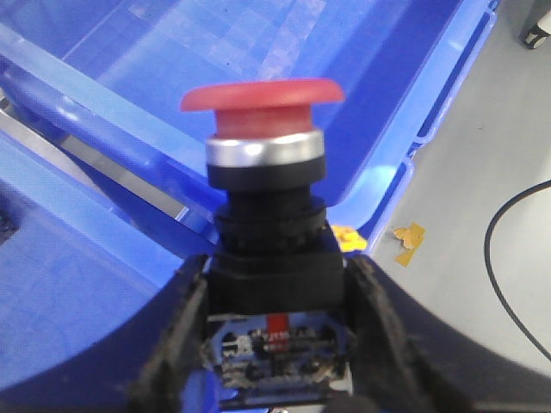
depth from camera for the blue crate at (284, 52)
I need it in cm. Answer: 43.8
depth from camera for the surface at (345, 75)
I need it in cm. Answer: 44.6
depth from camera for the surface at (12, 70)
I need it in cm. Answer: 25.0
depth from camera for the red button at (263, 96)
I need it in cm. Answer: 9.6
depth from camera for the surface at (145, 24)
I need it in cm. Answer: 44.2
